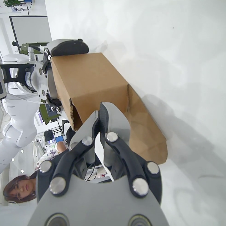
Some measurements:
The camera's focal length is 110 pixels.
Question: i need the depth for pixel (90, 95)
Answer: Depth: 123 mm.

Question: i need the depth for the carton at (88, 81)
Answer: Depth: 131 mm.

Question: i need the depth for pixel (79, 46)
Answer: Depth: 144 mm.

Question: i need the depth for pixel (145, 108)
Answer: Depth: 135 mm.

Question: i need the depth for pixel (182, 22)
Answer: Depth: 76 mm.

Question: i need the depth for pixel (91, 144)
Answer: Depth: 82 mm.

